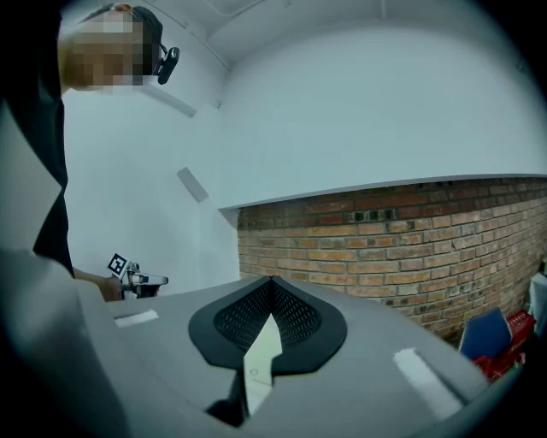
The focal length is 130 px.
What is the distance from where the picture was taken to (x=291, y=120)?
546 mm

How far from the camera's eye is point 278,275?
69.1cm

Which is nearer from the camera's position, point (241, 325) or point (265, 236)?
point (241, 325)

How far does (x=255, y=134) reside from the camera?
0.649m

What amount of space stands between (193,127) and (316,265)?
116.2 centimetres

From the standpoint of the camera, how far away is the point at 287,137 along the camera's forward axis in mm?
552

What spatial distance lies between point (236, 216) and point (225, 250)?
23.9 centimetres

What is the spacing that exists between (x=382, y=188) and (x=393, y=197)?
63mm

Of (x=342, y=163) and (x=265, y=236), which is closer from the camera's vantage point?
(x=342, y=163)

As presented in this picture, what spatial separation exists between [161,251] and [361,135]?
3.606ft

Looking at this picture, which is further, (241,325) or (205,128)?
(205,128)

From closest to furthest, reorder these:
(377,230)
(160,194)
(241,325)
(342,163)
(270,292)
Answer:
(241,325)
(270,292)
(342,163)
(377,230)
(160,194)

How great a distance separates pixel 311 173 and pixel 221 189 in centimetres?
53.6

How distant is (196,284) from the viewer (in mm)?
689

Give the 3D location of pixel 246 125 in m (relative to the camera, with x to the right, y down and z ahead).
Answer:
(-0.166, -0.554, 0.695)

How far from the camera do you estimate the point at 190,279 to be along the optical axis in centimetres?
66.6

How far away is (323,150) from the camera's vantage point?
1.540 ft

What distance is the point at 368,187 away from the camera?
438 mm

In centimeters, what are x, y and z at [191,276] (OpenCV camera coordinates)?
(-50.8, 38.5, 67.9)

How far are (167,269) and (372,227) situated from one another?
1065 mm

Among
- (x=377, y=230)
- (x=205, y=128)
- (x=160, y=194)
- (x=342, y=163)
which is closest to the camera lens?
(x=342, y=163)

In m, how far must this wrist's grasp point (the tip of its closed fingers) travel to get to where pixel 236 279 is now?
0.843

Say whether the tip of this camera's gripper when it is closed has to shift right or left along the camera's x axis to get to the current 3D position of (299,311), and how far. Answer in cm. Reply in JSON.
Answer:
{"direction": "right", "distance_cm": 2.4}

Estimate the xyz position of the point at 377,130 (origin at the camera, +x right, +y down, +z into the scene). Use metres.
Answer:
(0.401, -0.326, 0.364)

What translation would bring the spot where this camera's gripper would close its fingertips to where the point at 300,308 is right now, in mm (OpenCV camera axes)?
(24, 6, -36)

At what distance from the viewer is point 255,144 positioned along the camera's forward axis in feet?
2.107

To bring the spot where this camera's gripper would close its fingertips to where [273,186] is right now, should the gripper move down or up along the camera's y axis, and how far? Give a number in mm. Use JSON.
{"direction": "up", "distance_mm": 183}
